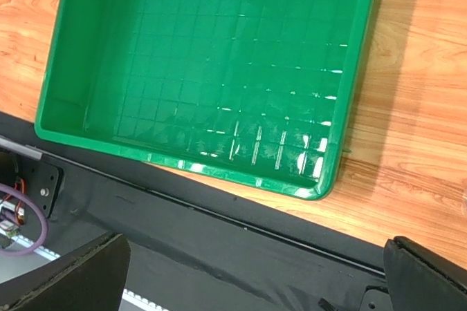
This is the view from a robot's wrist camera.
approach-axis distance from fingertips to the green tray at (x=210, y=33):
36.5cm
the green tray at (x=210, y=33) lateral offset from jaws:
5.1cm to the left
